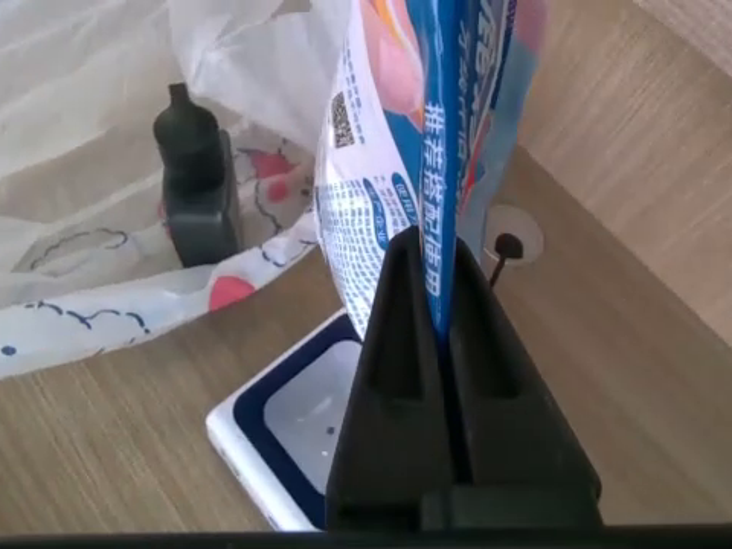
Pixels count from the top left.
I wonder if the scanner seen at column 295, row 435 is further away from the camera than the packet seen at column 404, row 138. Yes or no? yes
